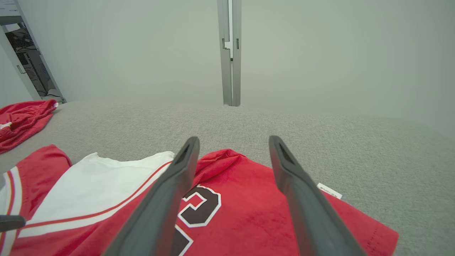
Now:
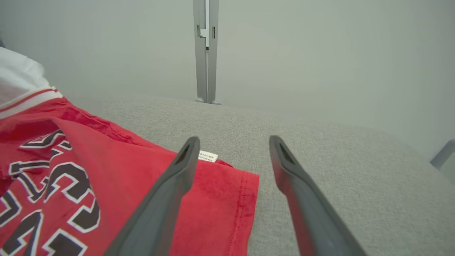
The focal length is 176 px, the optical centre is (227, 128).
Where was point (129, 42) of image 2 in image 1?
[161, 59]
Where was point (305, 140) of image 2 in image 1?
[338, 131]
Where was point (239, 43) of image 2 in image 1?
[261, 51]
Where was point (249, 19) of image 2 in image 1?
[269, 28]
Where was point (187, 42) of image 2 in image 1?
[213, 54]
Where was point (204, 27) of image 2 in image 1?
[228, 40]
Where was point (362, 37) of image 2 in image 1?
[379, 35]
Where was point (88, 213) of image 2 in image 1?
hidden
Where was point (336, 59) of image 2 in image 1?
[356, 57]
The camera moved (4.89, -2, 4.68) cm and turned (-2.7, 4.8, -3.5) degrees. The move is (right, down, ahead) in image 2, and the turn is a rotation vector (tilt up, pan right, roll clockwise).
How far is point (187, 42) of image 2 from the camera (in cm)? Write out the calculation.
Same point in image 1: (213, 54)
Lens distortion: small
With the camera's turn undone = (213, 54) rotated by (2.7, -4.8, 3.5) degrees = (203, 42)
Shift in x = 203 − 187 = 16 px
Pixels from centre = 203 − 227 = -24 px
Depth = (focal length × move right − pixels from centre × move ahead) / shift = (176 × 4.89 − (-24) × 4.68) / 16 = (860.64 − (-112.32)) / 16 = 972.96 / 16 = 60.8 cm
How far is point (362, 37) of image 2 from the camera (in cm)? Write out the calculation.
Same point in image 1: (379, 35)
Lens distortion: too large to triangulate
Estimated depth ≈ 51.3 cm
